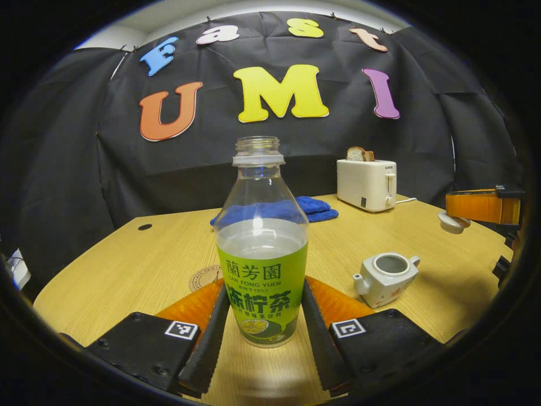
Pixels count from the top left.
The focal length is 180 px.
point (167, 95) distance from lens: 21 inches.
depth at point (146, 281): 8 inches.
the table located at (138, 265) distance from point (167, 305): 6 inches.
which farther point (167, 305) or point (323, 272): Point (323, 272).
